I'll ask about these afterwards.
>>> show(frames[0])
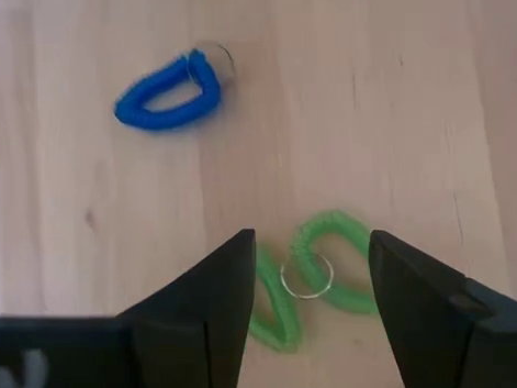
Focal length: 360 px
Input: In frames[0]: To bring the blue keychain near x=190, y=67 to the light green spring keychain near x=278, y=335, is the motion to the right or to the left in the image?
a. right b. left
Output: a. right
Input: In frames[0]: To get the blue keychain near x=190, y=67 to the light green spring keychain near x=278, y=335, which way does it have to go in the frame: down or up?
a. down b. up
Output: a. down
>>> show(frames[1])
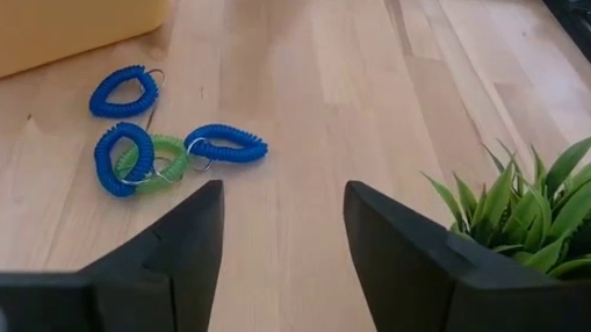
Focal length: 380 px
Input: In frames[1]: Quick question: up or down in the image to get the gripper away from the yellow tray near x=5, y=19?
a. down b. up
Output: a. down
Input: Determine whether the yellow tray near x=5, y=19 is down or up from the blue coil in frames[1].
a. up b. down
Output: a. up
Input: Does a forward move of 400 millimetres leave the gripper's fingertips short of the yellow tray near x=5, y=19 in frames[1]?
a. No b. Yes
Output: a. No
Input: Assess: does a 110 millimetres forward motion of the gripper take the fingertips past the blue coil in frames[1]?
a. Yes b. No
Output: b. No
